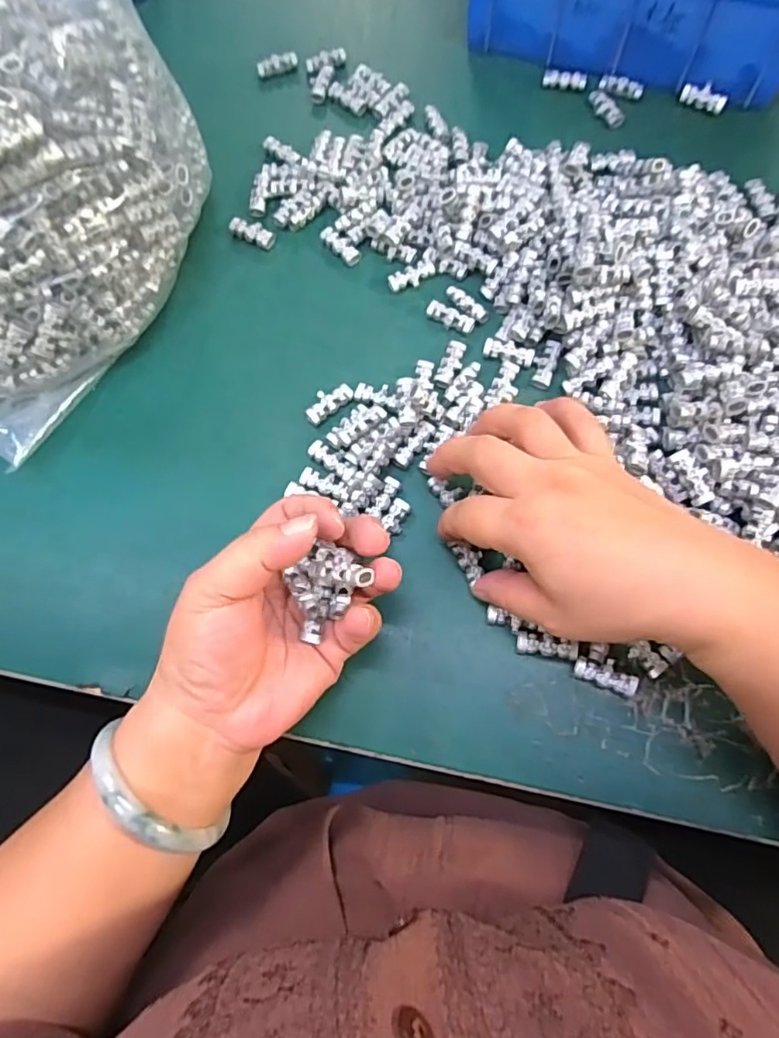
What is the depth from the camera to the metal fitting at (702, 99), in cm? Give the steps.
Edges: (679, 90), (725, 107)
True size across the view ≈ 3.4 cm
Size in the image = sqrt((725 - 679)^2 + (107 - 90)^2) = 49 px
Focal length ≈ 580 px
Distance from the camera = focal length * true size / size in the image = 580 * 3.4 / 49 = 40.2 cm
